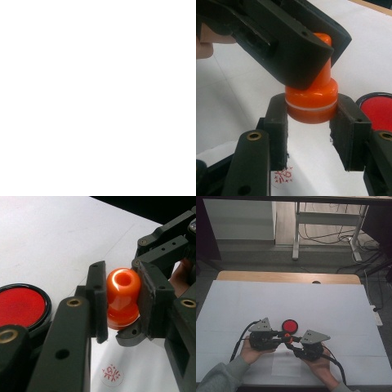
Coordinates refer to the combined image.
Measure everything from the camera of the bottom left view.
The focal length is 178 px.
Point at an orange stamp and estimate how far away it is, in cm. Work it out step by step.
Location: (122, 297)
Edge pixels: (123, 268), (123, 327)
Span in pixels = 327 - 268 = 59 px
True span ≈ 3.5 cm
Distance = focal length · true span / span in pixels = 178 · 3.5 / 59 = 10.6 cm
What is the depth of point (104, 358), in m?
0.178
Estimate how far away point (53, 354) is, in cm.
5.2
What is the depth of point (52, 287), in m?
0.227
